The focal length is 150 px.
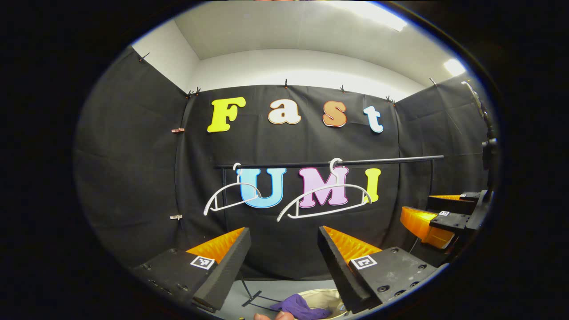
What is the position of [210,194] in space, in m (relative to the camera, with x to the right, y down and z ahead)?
(-0.522, 0.251, 0.888)

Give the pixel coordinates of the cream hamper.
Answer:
(331, 297)

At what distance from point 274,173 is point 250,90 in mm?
779

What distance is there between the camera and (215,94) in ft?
3.174

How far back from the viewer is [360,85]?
3.672 feet

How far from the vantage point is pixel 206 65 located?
1163mm

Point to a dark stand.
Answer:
[486, 146]

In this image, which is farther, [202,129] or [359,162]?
[202,129]

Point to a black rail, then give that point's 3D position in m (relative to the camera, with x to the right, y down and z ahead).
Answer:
(326, 164), at (0.138, 0.005, 0.442)

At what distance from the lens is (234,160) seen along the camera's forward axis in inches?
36.39

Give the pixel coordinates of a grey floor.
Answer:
(284,289)

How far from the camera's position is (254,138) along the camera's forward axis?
0.954 metres

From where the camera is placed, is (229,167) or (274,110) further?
(274,110)

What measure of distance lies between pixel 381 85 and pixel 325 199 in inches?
65.41

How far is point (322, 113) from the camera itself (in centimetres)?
101.1

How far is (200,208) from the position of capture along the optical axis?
0.863 meters

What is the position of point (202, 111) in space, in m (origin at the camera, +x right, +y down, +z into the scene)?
(-0.654, -0.471, 0.939)

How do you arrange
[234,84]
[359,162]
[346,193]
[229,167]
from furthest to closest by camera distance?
[234,84] > [346,193] > [229,167] > [359,162]

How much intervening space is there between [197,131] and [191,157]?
232 millimetres

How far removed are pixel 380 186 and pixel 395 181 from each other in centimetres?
20.8

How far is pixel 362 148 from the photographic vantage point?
97.4 centimetres

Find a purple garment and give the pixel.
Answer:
(298, 306)
